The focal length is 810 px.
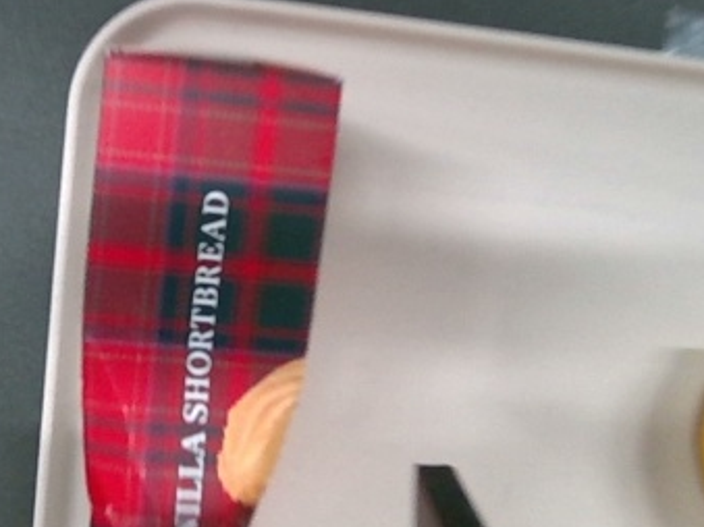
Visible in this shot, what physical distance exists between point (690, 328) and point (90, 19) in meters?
0.208

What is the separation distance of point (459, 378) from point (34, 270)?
0.131m

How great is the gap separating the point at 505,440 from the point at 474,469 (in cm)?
1.3

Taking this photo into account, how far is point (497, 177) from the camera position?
249mm

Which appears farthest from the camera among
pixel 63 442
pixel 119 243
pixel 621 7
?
pixel 621 7

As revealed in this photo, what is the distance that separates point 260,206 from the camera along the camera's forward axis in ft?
0.429

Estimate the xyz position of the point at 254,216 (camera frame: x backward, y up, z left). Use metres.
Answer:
(-0.131, 0.008, 0.016)

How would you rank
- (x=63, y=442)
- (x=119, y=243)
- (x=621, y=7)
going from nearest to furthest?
1. (x=119, y=243)
2. (x=63, y=442)
3. (x=621, y=7)

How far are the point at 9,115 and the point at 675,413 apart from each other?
0.226 m

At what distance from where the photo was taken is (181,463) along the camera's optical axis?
133 mm

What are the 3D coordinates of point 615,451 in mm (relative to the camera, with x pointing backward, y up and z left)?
(-273, -60, -83)

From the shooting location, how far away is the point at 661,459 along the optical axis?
277mm

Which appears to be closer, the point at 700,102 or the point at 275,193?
the point at 275,193

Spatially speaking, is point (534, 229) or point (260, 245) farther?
point (534, 229)

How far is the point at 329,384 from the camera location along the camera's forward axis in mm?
244

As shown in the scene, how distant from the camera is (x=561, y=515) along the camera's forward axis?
10.67 inches

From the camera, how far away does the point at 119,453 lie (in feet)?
0.433

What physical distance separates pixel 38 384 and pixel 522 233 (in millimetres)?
151

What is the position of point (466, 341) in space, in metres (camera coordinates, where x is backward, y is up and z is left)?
(-0.254, -0.023, -0.034)

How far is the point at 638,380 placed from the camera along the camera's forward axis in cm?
27.1

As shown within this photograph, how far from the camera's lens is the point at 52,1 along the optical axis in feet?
0.688

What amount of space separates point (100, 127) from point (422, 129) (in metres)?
0.132

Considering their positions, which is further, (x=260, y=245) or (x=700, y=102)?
(x=700, y=102)
